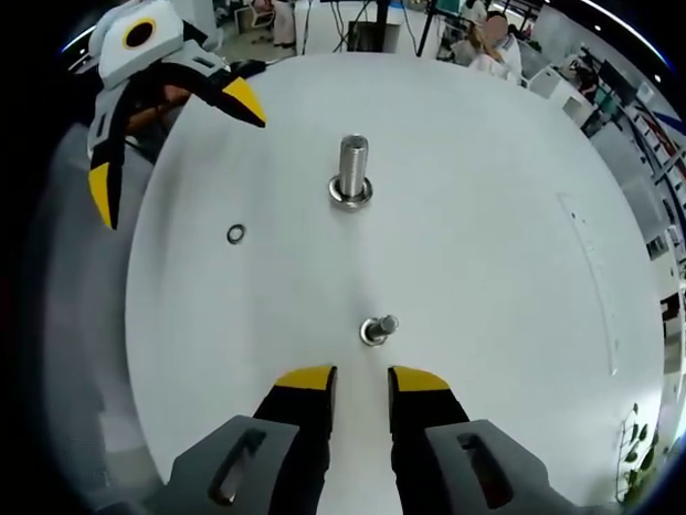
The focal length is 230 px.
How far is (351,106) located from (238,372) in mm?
327

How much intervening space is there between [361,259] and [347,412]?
118 mm

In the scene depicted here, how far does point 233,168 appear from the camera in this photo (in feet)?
0.728

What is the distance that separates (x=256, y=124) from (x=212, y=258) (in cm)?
11.6

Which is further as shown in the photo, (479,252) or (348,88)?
(348,88)

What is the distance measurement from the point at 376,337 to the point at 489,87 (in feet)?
1.974

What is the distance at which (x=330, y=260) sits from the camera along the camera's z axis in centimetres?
18.4

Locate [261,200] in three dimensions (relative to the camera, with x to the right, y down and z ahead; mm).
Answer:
(-76, -53, 205)

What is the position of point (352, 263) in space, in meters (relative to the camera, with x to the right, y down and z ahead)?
(0.008, 0.005, 0.183)

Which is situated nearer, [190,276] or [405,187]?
[190,276]

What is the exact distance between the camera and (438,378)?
0.260ft

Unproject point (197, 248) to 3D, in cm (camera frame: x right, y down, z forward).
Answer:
(-13.4, -1.0, 18.6)

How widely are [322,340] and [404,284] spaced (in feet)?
0.250

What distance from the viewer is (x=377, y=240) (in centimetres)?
19.2

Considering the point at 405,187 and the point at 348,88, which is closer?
the point at 405,187

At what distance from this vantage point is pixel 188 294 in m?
0.169

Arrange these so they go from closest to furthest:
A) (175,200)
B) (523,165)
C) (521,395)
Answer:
1. (521,395)
2. (175,200)
3. (523,165)

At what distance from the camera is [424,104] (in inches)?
11.22

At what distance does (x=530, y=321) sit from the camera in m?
0.165

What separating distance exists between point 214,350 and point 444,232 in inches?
8.61

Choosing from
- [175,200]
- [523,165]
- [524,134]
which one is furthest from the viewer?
[524,134]

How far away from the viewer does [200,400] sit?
13.5 centimetres

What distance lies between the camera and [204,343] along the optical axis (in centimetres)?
15.5
